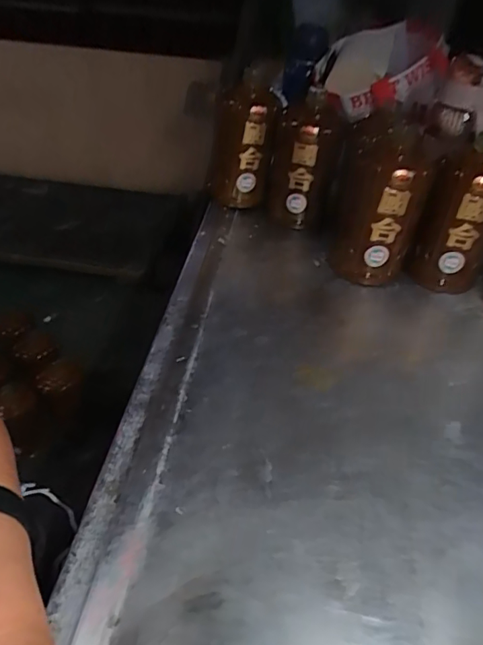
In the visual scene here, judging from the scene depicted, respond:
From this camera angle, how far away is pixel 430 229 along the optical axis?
58.9 cm

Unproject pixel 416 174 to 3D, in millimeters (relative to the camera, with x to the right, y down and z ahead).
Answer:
(193, -162, 558)

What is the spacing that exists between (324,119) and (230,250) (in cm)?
20.0

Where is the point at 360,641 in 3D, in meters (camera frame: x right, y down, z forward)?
(0.075, 0.200, 0.318)

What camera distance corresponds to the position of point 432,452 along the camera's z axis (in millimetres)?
433

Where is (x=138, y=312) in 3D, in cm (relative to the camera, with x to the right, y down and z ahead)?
(-33.1, -3.1, 163.5)

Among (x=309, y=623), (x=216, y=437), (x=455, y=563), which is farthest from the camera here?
(x=216, y=437)

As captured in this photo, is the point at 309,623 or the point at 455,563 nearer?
the point at 309,623

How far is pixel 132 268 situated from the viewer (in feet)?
5.468

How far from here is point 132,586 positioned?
32.7 centimetres

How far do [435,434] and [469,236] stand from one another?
0.264 metres

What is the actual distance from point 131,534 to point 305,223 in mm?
492

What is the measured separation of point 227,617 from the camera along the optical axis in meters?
0.319

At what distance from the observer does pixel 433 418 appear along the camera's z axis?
463 mm

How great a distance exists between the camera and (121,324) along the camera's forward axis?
164.7cm

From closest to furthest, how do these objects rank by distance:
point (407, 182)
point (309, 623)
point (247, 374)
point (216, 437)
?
point (309, 623), point (216, 437), point (247, 374), point (407, 182)

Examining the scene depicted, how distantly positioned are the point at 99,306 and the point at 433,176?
51.13 inches

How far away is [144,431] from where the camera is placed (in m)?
0.422

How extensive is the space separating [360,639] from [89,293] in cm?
150.3

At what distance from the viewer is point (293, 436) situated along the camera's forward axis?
43.9 cm

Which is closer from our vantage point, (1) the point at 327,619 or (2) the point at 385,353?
(1) the point at 327,619

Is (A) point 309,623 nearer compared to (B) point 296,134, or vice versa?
(A) point 309,623

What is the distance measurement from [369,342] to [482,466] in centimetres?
16.7
